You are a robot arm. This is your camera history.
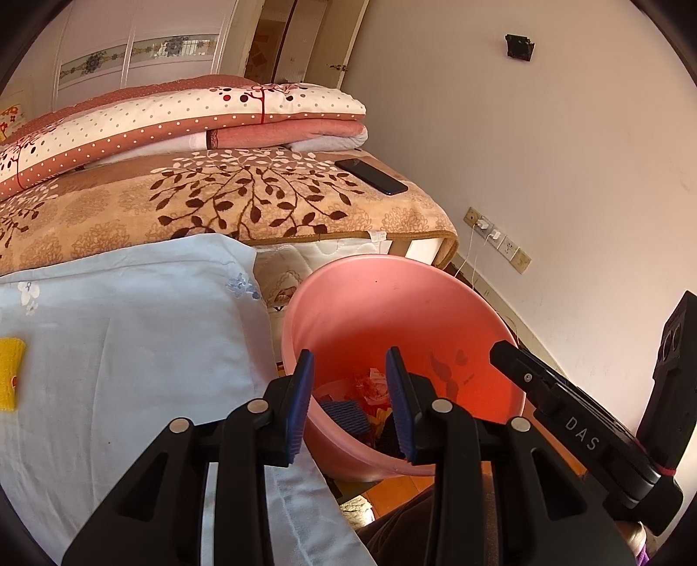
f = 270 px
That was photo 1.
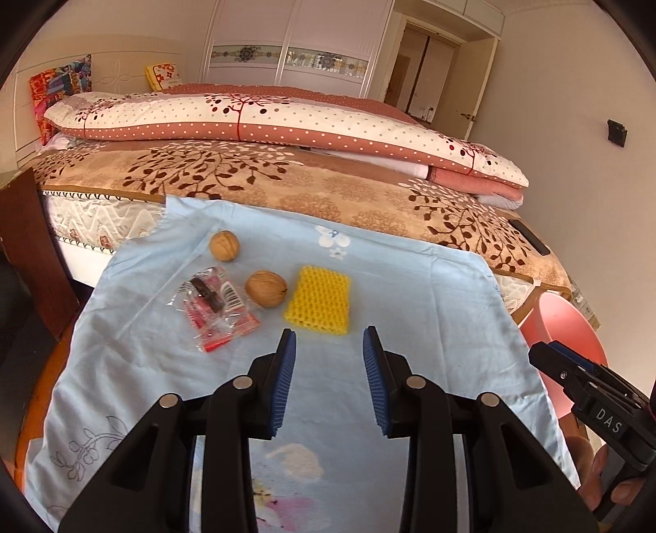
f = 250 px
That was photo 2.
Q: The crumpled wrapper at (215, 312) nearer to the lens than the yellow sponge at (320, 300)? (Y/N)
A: Y
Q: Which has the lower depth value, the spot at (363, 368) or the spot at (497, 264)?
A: spot at (363, 368)
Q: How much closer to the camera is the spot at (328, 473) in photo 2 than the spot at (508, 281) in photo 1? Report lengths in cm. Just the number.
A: 98.2
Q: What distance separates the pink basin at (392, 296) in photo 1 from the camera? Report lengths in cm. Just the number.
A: 31.5
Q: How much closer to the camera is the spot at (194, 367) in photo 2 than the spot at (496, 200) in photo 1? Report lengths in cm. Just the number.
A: 94.0
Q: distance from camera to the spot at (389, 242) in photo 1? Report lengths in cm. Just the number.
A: 52.5
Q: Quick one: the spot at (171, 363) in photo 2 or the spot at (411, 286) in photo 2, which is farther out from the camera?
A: spot at (411, 286) in photo 2
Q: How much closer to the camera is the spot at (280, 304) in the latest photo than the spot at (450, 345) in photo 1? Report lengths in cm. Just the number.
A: 7.0
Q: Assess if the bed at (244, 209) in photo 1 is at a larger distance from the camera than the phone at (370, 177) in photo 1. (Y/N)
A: N
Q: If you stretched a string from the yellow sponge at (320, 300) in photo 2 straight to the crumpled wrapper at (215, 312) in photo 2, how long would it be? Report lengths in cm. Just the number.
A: 9.7
